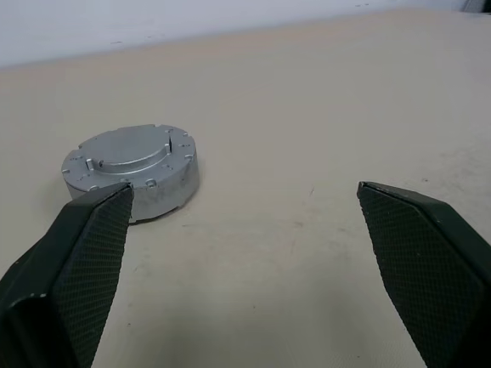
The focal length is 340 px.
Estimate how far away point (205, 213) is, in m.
0.19
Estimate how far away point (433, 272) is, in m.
0.07
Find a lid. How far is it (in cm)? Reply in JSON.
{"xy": [125, 148], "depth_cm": 19.5}
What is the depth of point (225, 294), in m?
0.14
